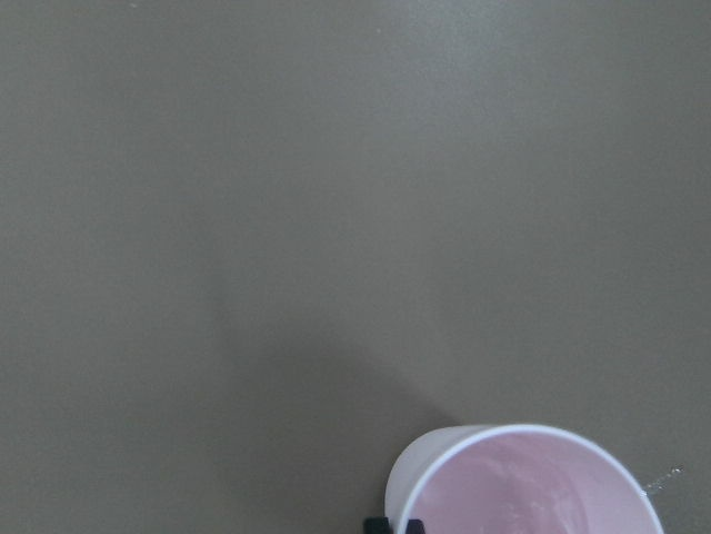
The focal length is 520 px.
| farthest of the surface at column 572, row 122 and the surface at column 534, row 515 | the surface at column 572, row 122 |
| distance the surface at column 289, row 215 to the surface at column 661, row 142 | 0.191 m |
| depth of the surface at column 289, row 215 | 0.237 m |
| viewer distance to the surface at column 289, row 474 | 0.215 m |
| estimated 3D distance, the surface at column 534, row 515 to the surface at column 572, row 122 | 0.185 m |
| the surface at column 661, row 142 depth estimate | 0.262 m |
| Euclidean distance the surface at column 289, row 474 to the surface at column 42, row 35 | 0.232 m |
